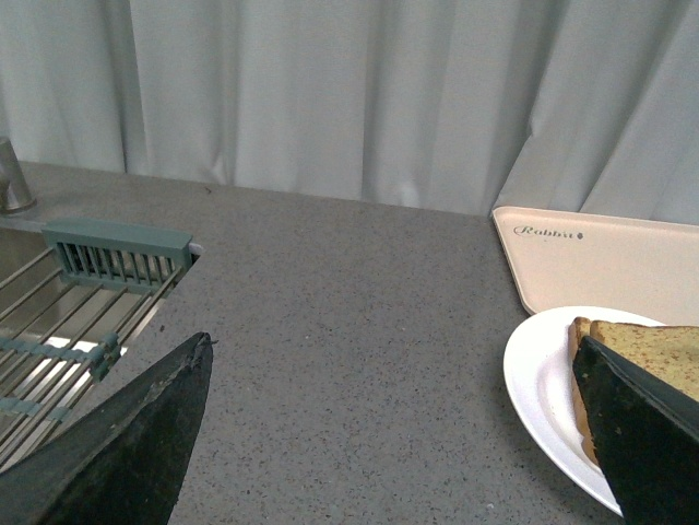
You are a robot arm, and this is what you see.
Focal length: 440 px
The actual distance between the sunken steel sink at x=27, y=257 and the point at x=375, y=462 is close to 546 mm.
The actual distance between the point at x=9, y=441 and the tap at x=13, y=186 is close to 400 mm.
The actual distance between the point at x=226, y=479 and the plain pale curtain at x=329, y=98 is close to 492 mm.
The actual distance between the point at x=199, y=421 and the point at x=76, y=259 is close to 588 mm.
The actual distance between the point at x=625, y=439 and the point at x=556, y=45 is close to 573 mm.
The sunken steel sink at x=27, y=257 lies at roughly 581 mm from the camera.
